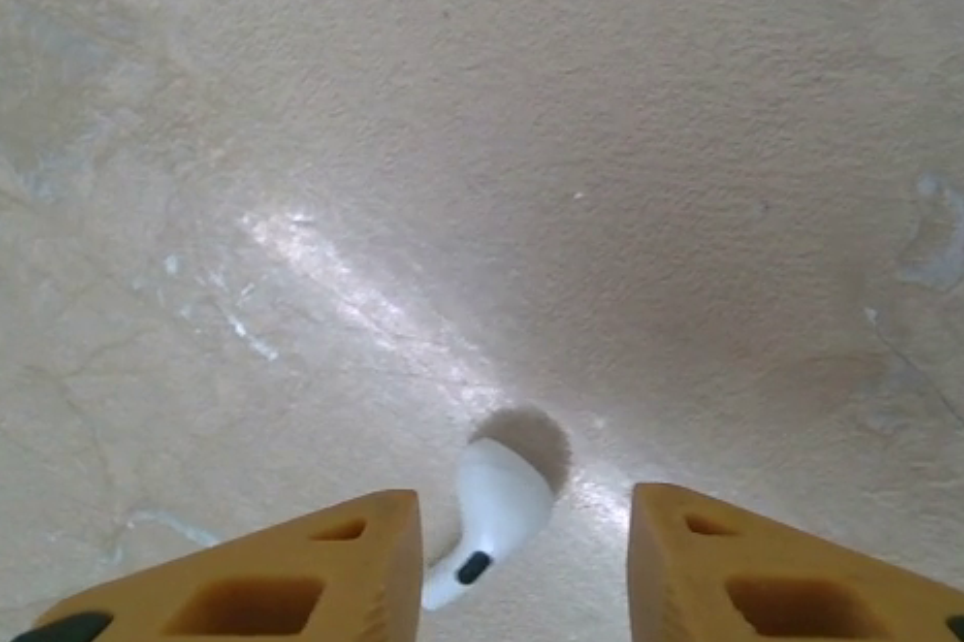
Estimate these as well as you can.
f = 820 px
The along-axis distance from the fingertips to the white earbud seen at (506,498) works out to 2.2 centimetres.
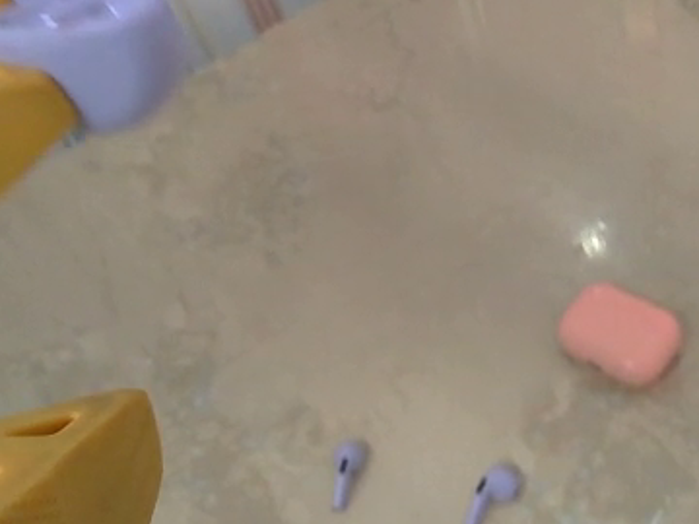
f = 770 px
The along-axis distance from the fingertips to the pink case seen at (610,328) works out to 24.3 centimetres.
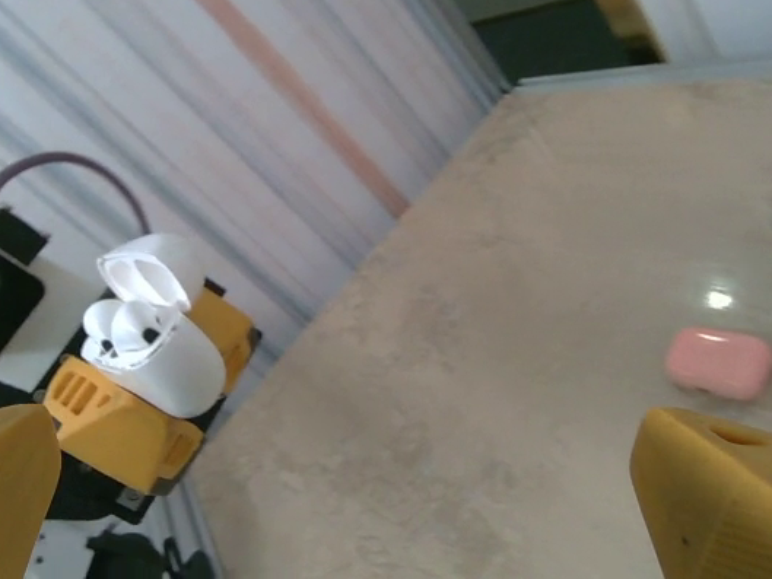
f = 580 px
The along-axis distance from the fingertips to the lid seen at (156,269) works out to 6.7 centimetres.
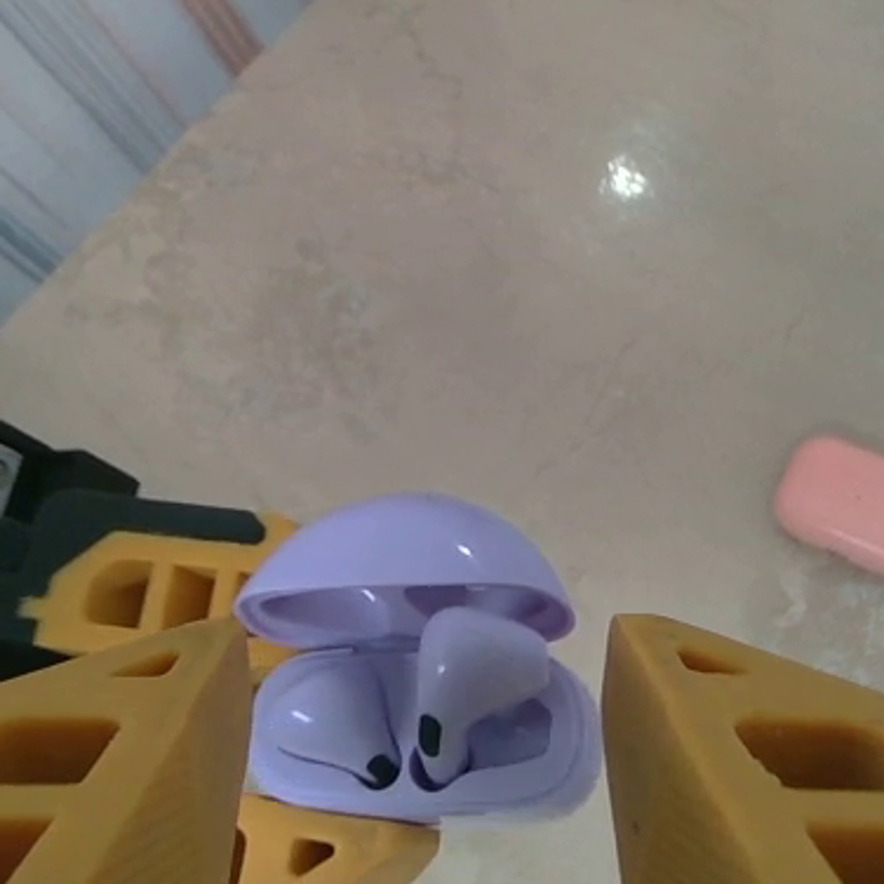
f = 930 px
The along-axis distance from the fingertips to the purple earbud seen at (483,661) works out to 1.6 centimetres.
